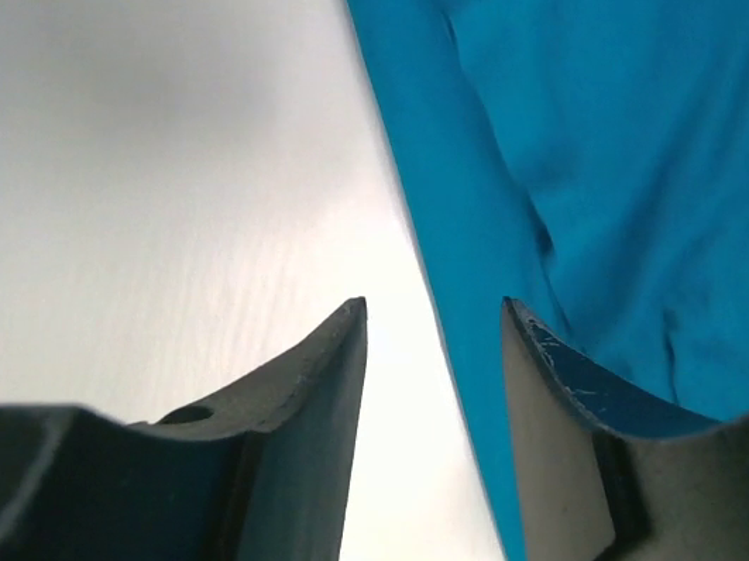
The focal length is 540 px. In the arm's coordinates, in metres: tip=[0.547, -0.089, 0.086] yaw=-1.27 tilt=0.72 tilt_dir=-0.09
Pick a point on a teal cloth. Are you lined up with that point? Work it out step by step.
Teal cloth: pixel (608, 78)
Where the gripper would land if lowered straight down: (377, 258)
Offset right in the image ≈ 0.103 m
Offset up in the image ≈ 0.070 m
Image right, in the arm's axes = (cos(yaw), sin(yaw)) = (cos(-1.27), sin(-1.27)) = (0.296, -0.955)
Image up, in the arm's axes = (-sin(yaw), cos(yaw)) = (0.955, 0.296)
Move = offset right * image right + offset up * image up = 0.103 * (0.296, -0.955) + 0.070 * (0.955, 0.296) = (0.097, -0.078) m
Target = tip + move = (0.547, -0.089) + (0.097, -0.078) = (0.644, -0.167) m
Distance to move = sqrt(0.097^2 + (-0.078)^2) = 0.124 m
Lined up (within 0.02 m)? 0.124 >= 0.02, so no
